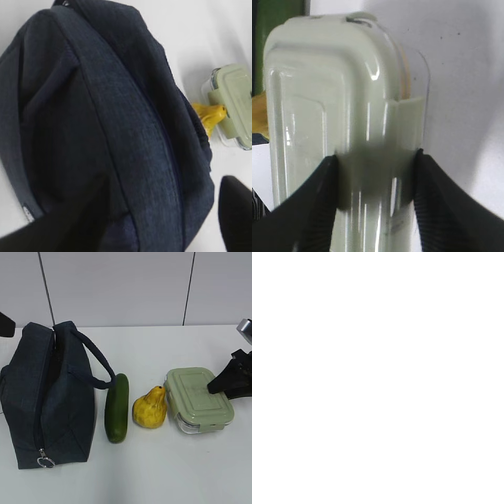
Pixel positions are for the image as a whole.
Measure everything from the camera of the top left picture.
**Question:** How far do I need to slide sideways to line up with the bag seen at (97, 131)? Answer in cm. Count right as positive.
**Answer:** -4.6

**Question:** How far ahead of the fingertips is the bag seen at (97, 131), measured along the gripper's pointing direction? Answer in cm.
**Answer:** 6.1

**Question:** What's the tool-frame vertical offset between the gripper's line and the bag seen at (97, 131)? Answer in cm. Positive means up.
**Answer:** 0.4

